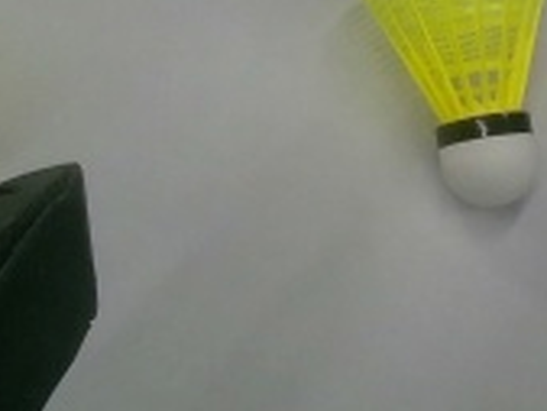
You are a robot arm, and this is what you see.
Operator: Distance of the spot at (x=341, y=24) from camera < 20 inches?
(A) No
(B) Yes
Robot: B
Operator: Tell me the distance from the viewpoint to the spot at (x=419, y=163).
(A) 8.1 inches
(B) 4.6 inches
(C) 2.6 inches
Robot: A
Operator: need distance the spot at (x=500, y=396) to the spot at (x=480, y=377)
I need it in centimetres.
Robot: 0.7 centimetres
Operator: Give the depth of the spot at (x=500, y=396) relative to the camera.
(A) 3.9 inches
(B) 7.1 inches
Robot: B
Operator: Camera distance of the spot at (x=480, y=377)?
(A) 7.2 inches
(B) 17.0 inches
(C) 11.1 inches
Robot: A
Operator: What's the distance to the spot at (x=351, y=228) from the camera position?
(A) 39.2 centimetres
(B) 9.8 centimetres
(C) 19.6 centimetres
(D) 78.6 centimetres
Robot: C
